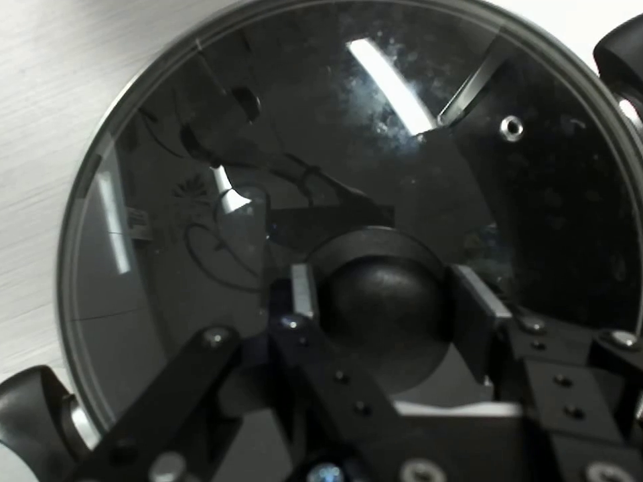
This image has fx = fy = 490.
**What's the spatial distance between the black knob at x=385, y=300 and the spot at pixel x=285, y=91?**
~9.5 centimeters

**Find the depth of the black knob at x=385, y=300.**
~16.0 centimeters

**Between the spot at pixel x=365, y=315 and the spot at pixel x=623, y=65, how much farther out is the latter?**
~6.2 centimeters

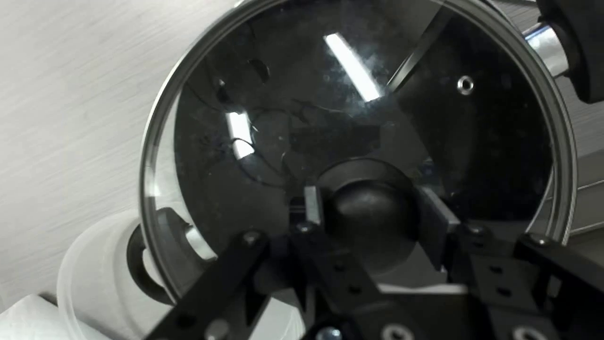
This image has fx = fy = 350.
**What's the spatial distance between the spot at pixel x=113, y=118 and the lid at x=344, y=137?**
~26.8 centimeters

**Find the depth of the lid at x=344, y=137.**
~19.7 centimeters

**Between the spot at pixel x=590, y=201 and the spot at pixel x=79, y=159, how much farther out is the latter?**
~10.4 centimeters

